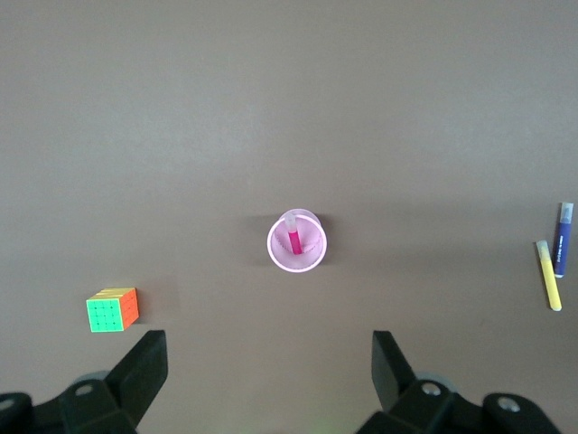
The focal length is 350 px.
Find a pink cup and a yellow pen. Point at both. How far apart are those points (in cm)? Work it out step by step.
Pink cup: pixel (282, 250), depth ≈ 58.4 cm
Yellow pen: pixel (543, 246), depth ≈ 60.1 cm
Difference in the image plane ≈ 45.2 cm
Depth difference = 60.1 - 58.4 = 1.7 cm
Total distance = √(difference in the image plane² + depth difference²) = √(45.2² + 1.7²) = 45.2 cm
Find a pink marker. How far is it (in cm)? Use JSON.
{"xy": [290, 219], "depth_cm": 51.3}
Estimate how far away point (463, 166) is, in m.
0.595
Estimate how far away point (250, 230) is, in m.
0.632
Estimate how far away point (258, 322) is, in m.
0.657
